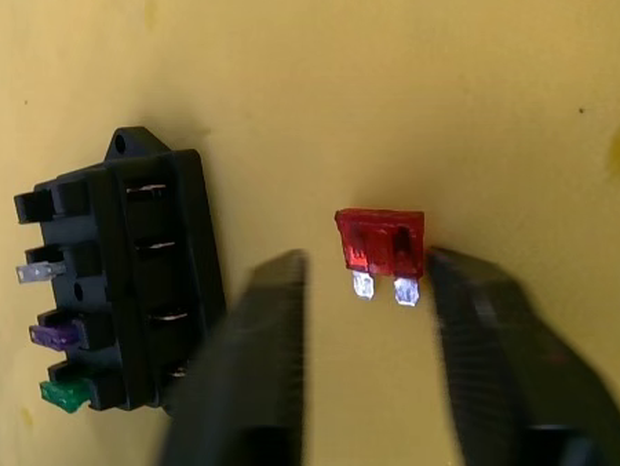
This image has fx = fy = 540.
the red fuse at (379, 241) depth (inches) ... 4
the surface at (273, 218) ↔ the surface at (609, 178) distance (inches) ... 3
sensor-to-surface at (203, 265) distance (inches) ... 6
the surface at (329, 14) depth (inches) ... 4
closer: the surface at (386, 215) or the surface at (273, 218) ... surface at (386, 215)
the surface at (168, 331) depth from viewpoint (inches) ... 6
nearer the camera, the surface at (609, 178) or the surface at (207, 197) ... surface at (609, 178)
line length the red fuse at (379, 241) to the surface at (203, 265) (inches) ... 2
